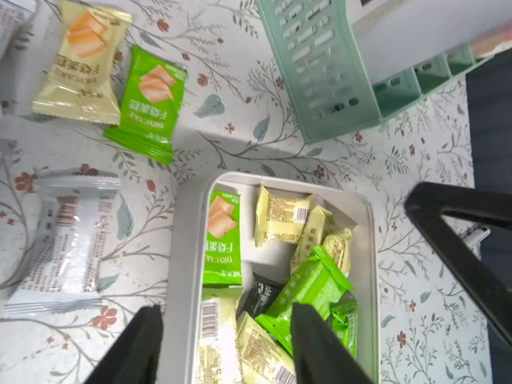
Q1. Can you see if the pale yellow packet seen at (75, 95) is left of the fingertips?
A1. Yes

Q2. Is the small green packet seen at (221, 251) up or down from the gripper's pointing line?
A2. down

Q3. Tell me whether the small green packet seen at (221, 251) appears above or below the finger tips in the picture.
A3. Above

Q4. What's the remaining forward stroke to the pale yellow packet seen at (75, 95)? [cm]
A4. 12.6

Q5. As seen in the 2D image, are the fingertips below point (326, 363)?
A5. No

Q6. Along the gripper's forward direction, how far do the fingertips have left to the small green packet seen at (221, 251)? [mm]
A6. 101

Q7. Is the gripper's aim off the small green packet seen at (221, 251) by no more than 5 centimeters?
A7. No

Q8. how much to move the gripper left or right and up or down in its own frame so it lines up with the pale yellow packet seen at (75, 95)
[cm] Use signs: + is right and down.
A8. [-10.1, -4.2]

